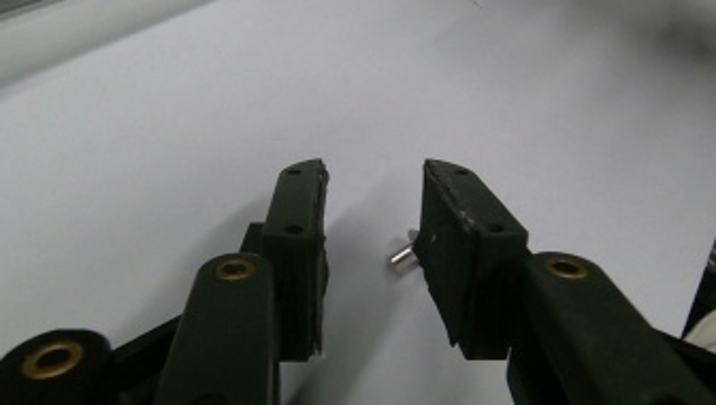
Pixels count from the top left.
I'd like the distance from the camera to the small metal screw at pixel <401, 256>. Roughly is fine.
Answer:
12 centimetres
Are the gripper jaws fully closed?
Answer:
No, there's a clear gap between them.
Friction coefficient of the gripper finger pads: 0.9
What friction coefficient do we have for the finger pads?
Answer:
0.9
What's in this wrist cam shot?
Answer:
A black two-finger gripper is open over a plain white surface, with a small shiny metal piece by the right finger.
